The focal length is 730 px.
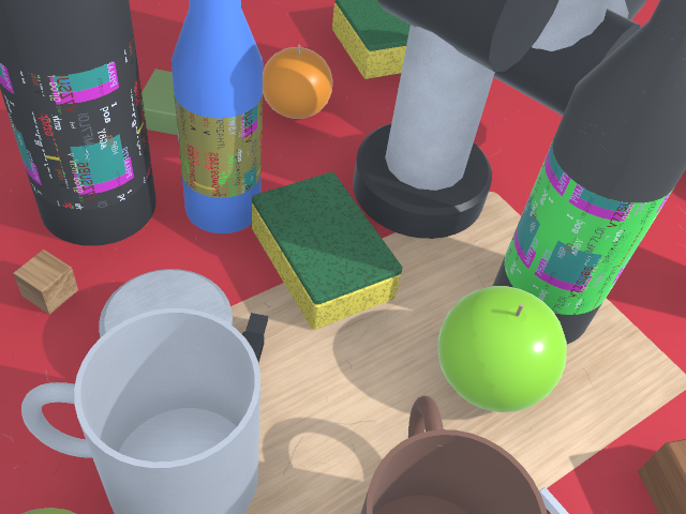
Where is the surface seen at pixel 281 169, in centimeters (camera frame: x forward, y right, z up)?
(62.6, -5.2, 7.4)

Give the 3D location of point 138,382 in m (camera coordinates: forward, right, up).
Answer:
(0.427, -0.119, -0.073)

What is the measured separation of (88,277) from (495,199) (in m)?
0.335

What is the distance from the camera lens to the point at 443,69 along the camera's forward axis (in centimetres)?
49.2

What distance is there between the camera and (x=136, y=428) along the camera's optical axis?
45.8 cm

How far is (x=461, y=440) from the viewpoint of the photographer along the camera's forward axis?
1.279ft

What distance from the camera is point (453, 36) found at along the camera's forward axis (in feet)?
1.509

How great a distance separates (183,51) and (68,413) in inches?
9.46

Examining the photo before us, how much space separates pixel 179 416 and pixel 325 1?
51.4 centimetres

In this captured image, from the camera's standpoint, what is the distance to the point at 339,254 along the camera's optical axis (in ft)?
1.714

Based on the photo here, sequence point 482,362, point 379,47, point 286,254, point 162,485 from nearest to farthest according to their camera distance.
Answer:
point 162,485
point 482,362
point 286,254
point 379,47

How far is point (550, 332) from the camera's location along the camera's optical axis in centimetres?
45.4

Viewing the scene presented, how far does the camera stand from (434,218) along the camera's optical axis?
0.568 meters

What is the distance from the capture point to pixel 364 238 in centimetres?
53.5

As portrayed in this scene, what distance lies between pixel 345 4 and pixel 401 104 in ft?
0.787

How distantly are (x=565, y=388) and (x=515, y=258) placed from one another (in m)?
0.098

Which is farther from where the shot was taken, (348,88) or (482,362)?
(348,88)

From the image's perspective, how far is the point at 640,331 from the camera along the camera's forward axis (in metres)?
0.551

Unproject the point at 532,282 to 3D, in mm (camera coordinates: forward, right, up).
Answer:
(495, 128, -17)

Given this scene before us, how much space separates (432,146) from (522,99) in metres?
0.225

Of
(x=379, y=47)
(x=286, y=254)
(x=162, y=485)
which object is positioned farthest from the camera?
(x=379, y=47)
